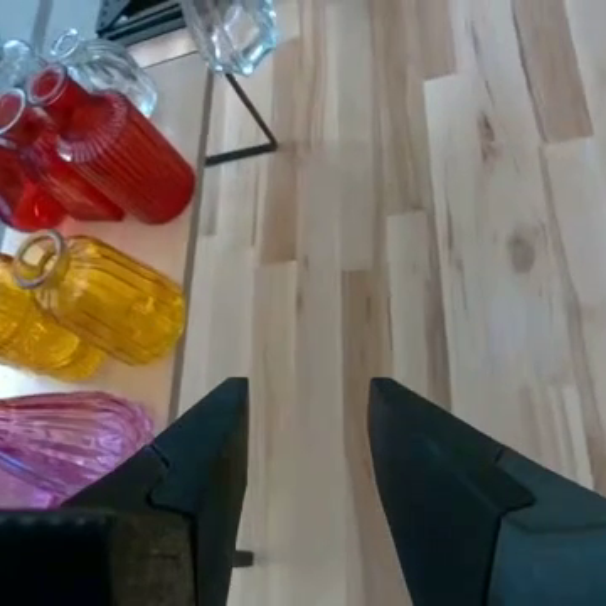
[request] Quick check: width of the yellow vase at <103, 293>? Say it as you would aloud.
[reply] fifty-four millimetres
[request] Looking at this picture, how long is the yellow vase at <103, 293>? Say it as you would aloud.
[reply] one hundred twelve millimetres
